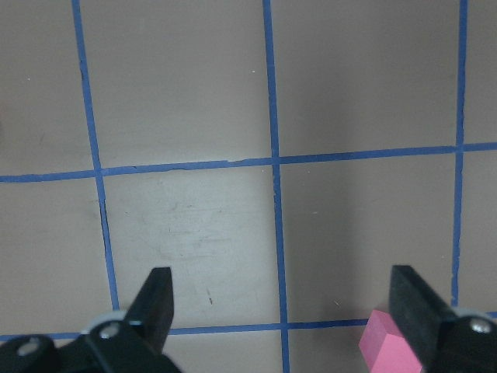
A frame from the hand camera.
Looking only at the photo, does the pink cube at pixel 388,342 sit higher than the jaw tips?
No.
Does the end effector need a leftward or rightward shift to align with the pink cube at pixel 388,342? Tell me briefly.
My answer: right.
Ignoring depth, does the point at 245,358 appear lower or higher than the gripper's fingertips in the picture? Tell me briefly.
In the picture, the point at 245,358 appears lower than the gripper's fingertips.
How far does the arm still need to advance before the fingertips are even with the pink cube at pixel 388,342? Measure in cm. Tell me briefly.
I'd say 25.5 centimetres.
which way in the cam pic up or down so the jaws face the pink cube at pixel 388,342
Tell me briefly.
Down, toward the pink cube at pixel 388,342.
